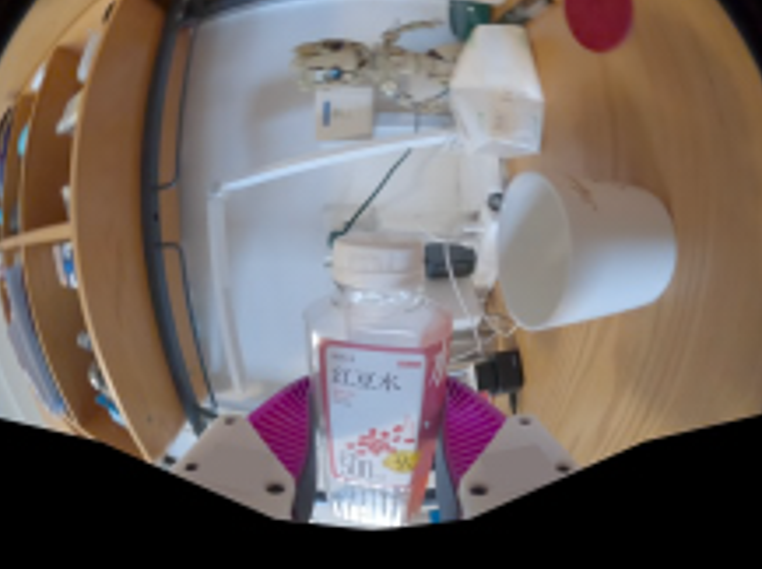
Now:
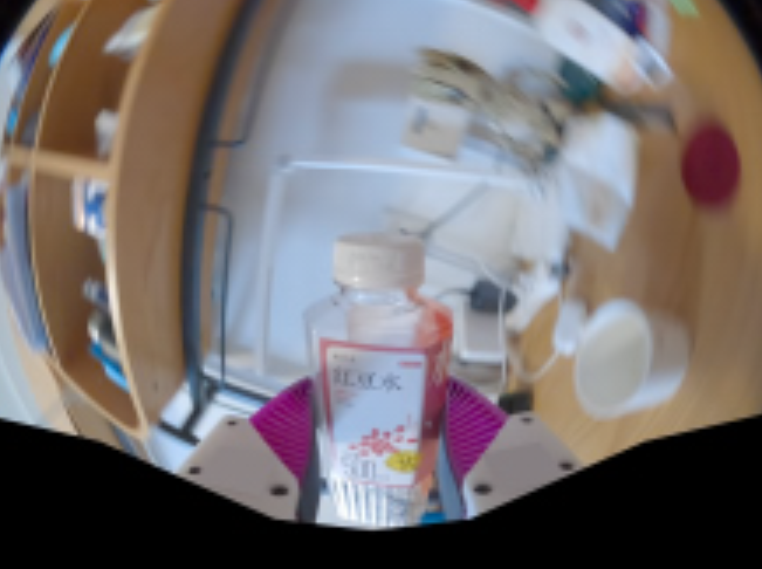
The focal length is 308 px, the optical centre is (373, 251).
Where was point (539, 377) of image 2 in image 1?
[513, 331]
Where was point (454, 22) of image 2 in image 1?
[344, 16]
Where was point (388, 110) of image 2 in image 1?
[302, 116]
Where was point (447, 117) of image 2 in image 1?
[352, 101]
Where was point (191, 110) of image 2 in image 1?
[128, 165]
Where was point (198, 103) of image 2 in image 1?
[133, 158]
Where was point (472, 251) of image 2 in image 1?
[422, 223]
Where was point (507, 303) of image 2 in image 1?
[463, 261]
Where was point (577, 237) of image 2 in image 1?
[510, 165]
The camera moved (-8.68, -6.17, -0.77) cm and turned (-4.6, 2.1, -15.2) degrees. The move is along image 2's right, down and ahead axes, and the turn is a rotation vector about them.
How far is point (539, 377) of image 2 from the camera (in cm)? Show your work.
Match in image 1: (513, 331)
Lens distortion: too large to triangulate
Estimated depth: about 33.0 cm
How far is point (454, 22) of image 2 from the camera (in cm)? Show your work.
Match in image 1: (344, 16)
Lens distortion: too large to triangulate
Estimated depth: about 39.1 cm
